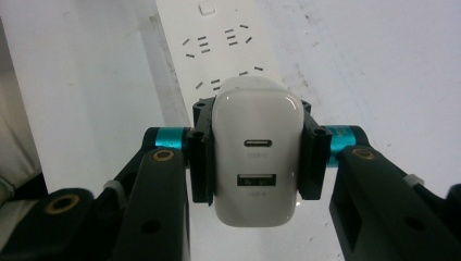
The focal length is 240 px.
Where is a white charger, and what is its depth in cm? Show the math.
Position in the image: (258, 111)
Endpoints: (215, 151), (299, 151)
Size in the image = 299 - 215 = 84 px
Real size: about 3.3 cm
Depth = focal length * real size / size in the image = 240 * 3.3 / 84 = 9.4 cm
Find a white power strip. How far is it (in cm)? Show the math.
Position in the image: (216, 39)
Endpoints: (172, 61), (264, 35)
Size in the image = sqrt((264 - 172)^2 + (61 - 35)^2) = 96 px
Real size: about 8.4 cm
Depth = focal length * real size / size in the image = 240 * 8.4 / 96 = 21.0 cm
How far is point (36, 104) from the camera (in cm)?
22.2
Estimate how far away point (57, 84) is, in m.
0.226
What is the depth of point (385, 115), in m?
0.229
